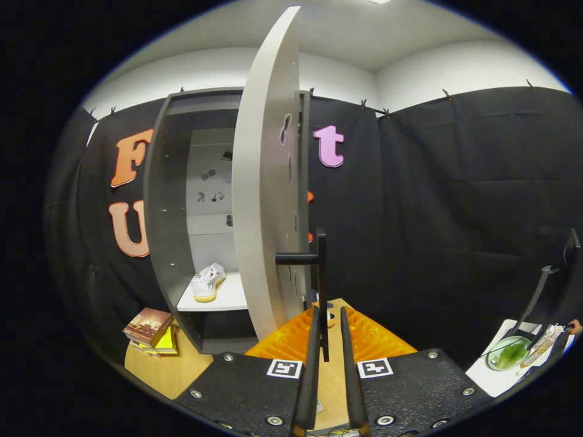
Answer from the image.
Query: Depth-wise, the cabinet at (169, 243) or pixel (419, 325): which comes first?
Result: the cabinet at (169, 243)
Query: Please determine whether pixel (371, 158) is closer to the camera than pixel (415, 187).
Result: no
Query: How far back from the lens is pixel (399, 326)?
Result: ~97.0 cm
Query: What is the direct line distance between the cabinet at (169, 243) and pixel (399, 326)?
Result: ~134.3 cm
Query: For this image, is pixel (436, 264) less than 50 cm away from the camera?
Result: no
